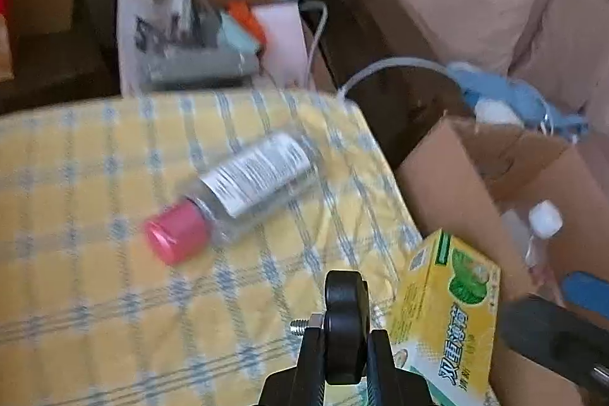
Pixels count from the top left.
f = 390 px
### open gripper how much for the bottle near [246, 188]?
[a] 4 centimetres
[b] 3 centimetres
[a]

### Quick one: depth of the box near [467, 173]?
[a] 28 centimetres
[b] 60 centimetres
[a]

